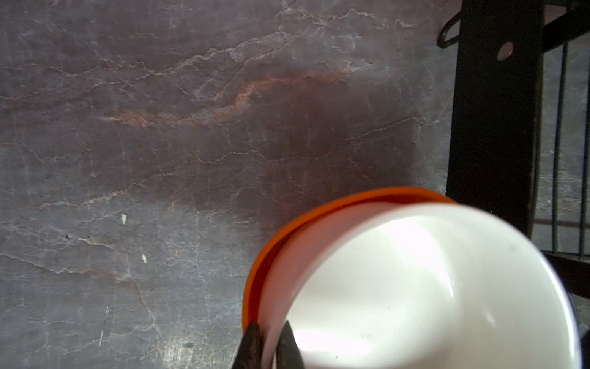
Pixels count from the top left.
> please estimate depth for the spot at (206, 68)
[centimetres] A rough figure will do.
Approx. 17 centimetres.
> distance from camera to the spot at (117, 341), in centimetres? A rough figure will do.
Approx. 16 centimetres.
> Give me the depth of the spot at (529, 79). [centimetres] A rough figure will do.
Approx. 13 centimetres.
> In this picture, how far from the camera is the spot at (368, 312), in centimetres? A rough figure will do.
Approx. 13 centimetres.
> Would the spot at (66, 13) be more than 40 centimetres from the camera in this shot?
No.
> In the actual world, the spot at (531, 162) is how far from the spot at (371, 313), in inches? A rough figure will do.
Approx. 4 inches.
